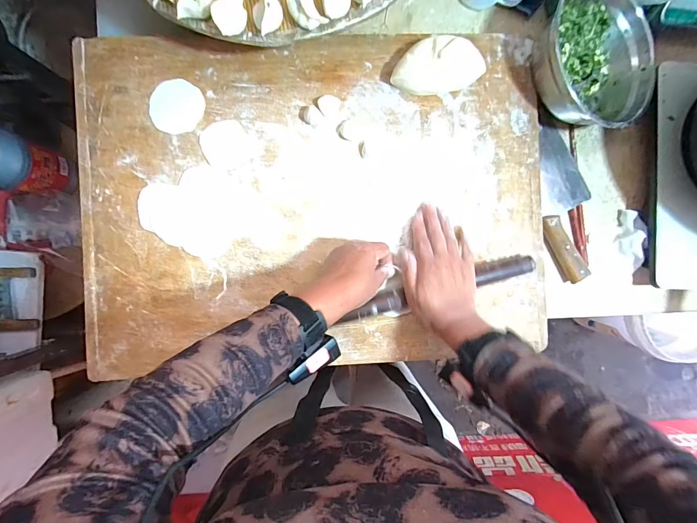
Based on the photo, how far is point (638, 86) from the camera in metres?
0.556

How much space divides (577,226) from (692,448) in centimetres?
126.7

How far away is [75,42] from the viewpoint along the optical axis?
1.596 ft

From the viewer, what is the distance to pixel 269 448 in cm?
37.2

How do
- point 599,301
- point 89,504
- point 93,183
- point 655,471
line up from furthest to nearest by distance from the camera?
point 599,301, point 93,183, point 655,471, point 89,504

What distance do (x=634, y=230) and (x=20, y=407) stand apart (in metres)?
1.129

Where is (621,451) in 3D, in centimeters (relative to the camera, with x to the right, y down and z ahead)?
(21.6, 15.1, 28.0)

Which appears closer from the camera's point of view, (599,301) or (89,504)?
(89,504)

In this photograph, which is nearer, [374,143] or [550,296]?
[374,143]

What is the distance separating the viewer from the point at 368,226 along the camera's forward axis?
52.1cm

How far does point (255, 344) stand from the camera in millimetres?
322

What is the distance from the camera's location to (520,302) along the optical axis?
1.769 ft

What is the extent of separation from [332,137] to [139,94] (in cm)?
28.3

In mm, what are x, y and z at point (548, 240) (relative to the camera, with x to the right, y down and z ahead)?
(321, -34, 572)

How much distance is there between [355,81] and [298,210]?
211 mm

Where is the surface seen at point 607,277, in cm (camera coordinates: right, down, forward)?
(42.6, 2.7, 58.7)

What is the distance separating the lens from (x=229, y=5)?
1.310 ft

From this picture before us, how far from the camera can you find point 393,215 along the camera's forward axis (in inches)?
20.73

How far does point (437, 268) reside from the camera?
1.532ft

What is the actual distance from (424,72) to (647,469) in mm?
497

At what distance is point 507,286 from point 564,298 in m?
0.134

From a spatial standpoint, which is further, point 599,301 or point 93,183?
point 599,301

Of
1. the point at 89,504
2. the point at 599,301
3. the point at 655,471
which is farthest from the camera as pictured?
the point at 599,301
